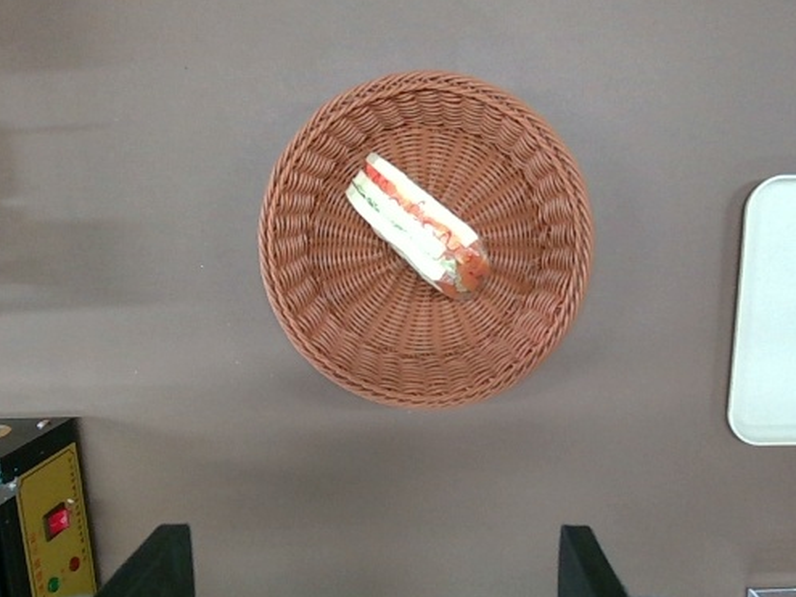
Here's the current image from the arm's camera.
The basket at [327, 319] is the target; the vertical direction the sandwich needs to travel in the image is down.
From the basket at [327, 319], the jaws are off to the right as seen in the photo.
